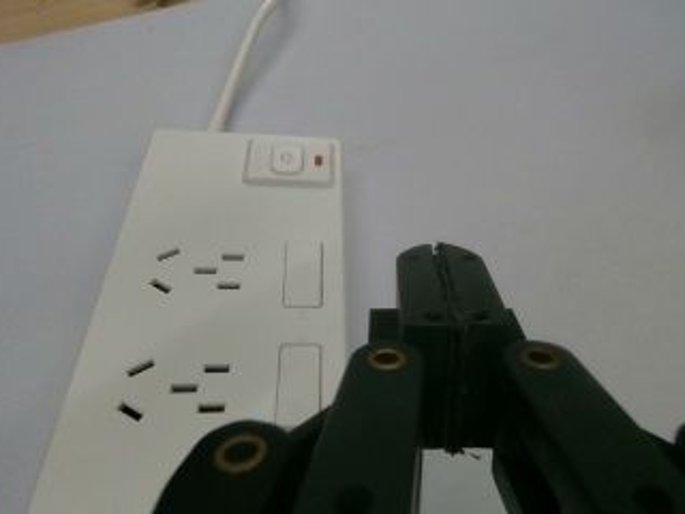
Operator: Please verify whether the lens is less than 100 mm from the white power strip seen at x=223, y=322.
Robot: Nope
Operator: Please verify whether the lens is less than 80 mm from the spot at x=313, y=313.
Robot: Nope
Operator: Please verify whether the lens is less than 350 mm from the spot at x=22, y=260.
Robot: Yep
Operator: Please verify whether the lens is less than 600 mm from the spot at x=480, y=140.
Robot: Yep
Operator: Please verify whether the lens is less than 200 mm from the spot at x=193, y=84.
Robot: Nope
